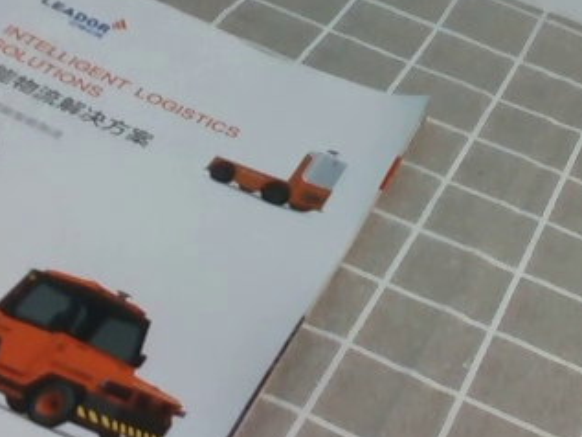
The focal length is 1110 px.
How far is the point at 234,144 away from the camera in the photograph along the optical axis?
506mm

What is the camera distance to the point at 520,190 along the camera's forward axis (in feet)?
1.70

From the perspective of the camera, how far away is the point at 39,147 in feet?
1.59

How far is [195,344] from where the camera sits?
0.42 m

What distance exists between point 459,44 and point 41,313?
287 mm

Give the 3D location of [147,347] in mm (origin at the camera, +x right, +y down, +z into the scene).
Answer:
(-52, 48, 414)

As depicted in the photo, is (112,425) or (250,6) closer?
(112,425)

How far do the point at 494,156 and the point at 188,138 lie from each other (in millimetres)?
148

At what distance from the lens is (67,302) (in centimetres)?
42.4

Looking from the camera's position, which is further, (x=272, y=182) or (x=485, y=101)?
(x=485, y=101)

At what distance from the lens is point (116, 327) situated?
41.9cm

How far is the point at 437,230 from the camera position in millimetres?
489

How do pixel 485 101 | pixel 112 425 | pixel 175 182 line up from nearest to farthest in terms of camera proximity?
pixel 112 425
pixel 175 182
pixel 485 101

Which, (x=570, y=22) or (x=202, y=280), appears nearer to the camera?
(x=202, y=280)

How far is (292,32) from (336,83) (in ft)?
0.15

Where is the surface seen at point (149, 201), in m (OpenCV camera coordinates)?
(-0.059, -0.007, 0.471)

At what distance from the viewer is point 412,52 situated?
58.6cm

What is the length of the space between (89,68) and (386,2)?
0.18 metres

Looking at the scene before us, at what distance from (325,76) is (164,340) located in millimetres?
192

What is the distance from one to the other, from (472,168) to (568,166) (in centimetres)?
5.1

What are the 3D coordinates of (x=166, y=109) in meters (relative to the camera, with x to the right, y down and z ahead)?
(-0.057, -0.050, 0.516)

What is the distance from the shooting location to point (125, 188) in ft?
1.56

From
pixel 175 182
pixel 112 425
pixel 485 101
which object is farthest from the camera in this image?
pixel 485 101
